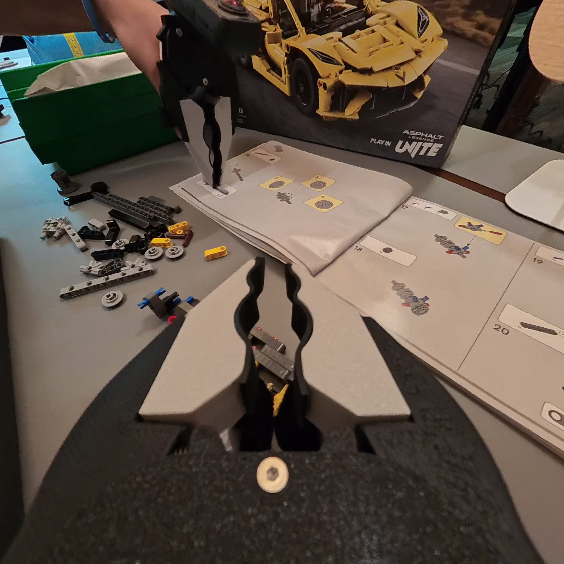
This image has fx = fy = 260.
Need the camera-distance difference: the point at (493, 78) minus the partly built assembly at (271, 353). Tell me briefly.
The gap is 2017 millimetres.
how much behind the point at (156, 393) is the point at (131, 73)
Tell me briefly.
326 millimetres, approximately.
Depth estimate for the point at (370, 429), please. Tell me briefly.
The depth is 60 millimetres.
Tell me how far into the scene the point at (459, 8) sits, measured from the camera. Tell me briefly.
Estimated at 277 millimetres.
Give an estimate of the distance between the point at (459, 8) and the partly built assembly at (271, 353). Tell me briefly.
It comes to 383 millimetres.
